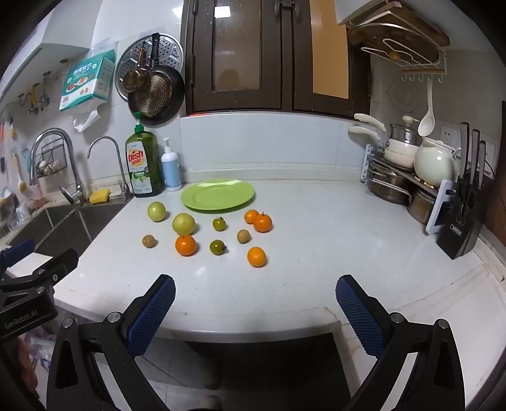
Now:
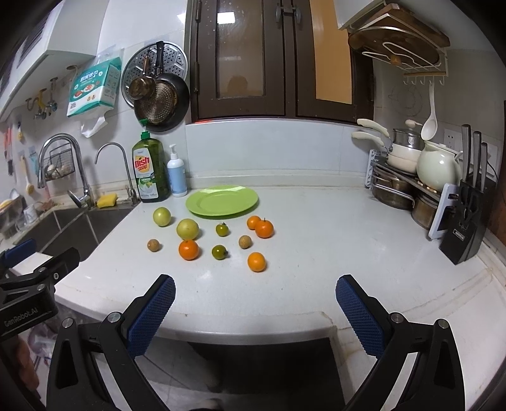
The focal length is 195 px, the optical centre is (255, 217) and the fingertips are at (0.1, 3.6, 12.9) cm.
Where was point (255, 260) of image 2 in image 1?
[255, 255]
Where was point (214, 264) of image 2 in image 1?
[213, 260]
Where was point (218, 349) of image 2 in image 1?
[216, 347]
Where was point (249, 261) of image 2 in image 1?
[249, 256]
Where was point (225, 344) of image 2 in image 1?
[225, 343]
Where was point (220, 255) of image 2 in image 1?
[218, 250]
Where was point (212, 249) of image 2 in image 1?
[210, 245]
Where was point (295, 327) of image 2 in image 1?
[298, 323]
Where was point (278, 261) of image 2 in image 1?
[278, 256]
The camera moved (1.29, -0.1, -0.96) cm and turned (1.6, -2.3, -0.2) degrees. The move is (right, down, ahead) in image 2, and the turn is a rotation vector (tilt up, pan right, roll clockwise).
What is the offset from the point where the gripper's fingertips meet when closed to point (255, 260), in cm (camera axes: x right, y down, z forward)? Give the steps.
In image 1: (255, 255)
Lens distortion: small
Without the rotation = (255, 255) rotated by (-1.6, 2.3, 0.2) degrees = (263, 261)
Parallax in x = 263 - 255 = 8 px, too small to triangulate
Depth: about 33.2 cm
Right of the camera: about 0.0 cm
Down from the camera: about 7.5 cm
From the fingertips = (right, down, depth) - fingertips = (0.0, 7.5, 33.2) - (0.1, 3.6, 12.9) = (-0.1, 3.9, 20.3) cm
Would closing now pinch that exact spot? no
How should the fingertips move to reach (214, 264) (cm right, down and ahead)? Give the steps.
In image 1: (213, 260)
Lens distortion: small
Without the rotation = (213, 260) rotated by (-1.6, 2.3, 0.2) degrees = (221, 265)
Parallax in x = 221 - 214 = 7 px, too small to triangulate
Depth: about 36.0 cm
Right of the camera: about -7.8 cm
Down from the camera: about 9.0 cm
From the fingertips = (right, down, depth) - fingertips = (-7.8, 9.0, 36.0) - (0.1, 3.6, 12.9) = (-7.9, 5.4, 23.1) cm
Would closing now pinch that exact spot? no
